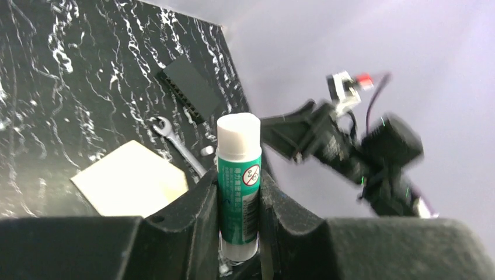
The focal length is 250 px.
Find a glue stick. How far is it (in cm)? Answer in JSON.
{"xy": [238, 154], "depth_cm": 10.0}
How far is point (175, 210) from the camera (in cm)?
8.4
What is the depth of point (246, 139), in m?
0.098
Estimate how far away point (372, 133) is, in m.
0.370
